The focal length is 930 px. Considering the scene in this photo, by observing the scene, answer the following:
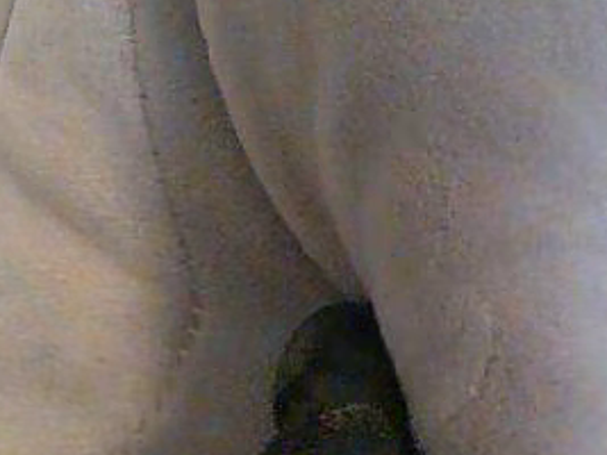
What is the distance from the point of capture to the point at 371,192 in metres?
0.079

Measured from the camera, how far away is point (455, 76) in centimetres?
7.4

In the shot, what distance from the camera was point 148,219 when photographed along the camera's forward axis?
0.107m

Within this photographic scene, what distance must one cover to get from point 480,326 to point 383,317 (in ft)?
0.034

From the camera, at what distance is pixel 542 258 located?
6.8cm

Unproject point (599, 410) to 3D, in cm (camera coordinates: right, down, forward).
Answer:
(2.1, 1.3, 6.3)

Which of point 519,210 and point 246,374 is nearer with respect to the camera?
point 519,210

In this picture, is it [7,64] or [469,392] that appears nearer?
[469,392]

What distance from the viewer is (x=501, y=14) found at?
0.073m

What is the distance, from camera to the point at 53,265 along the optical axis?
0.110 m

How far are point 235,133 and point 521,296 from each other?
0.151 ft

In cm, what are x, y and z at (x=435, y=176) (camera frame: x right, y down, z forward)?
(1.0, -0.4, 7.4)

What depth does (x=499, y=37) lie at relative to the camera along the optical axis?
0.073m

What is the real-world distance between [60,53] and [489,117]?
61 millimetres

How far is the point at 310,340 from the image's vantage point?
0.271ft

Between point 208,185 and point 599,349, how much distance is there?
0.053m

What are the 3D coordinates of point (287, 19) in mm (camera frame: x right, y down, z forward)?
(-1, -19, 88)

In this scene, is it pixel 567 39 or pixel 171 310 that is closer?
pixel 567 39

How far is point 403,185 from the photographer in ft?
0.248

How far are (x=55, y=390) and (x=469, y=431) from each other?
0.187ft

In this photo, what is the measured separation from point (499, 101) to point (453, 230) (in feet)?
0.035
